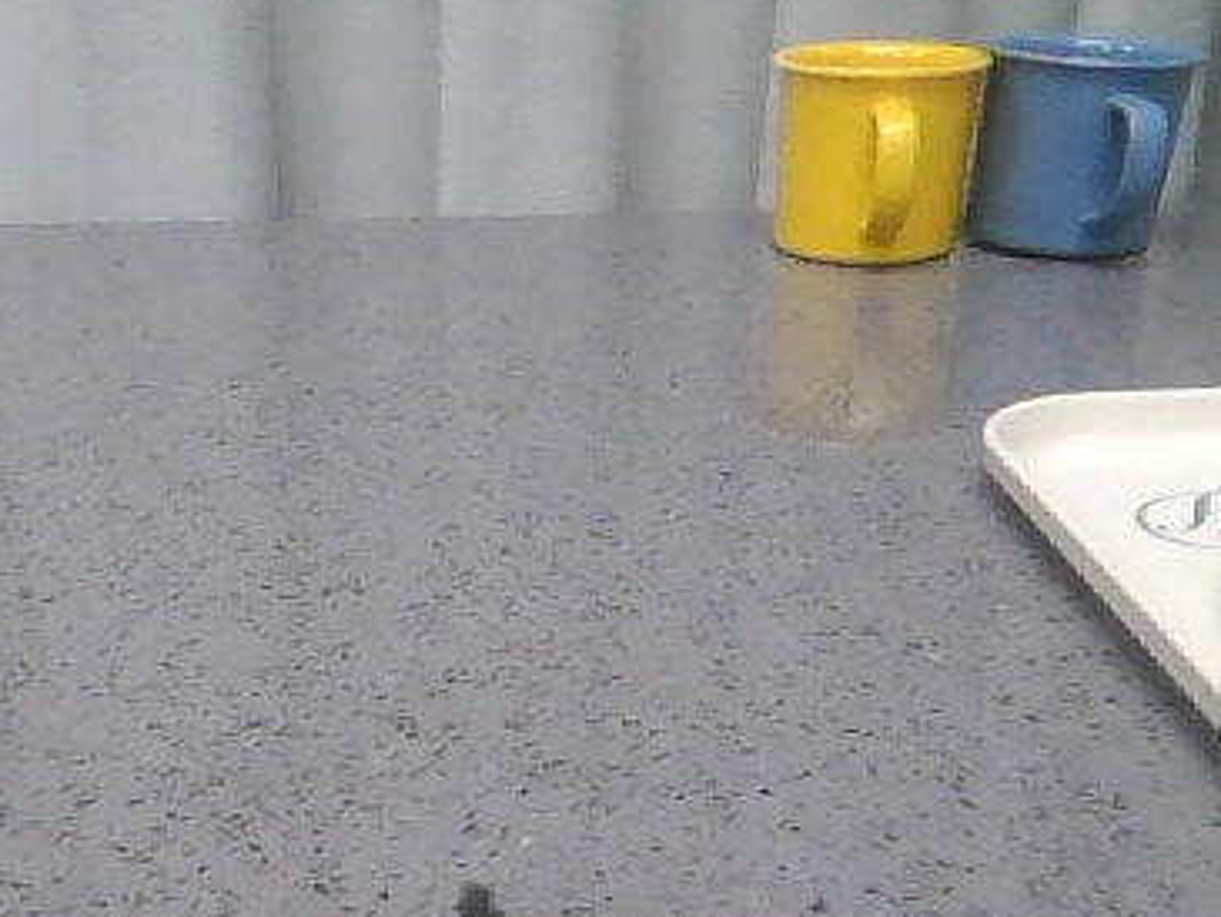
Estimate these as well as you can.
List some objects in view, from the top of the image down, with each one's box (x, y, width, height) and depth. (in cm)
- blue mug: [967, 33, 237, 225], 57.0 cm
- yellow mug: [773, 40, 221, 224], 55.9 cm

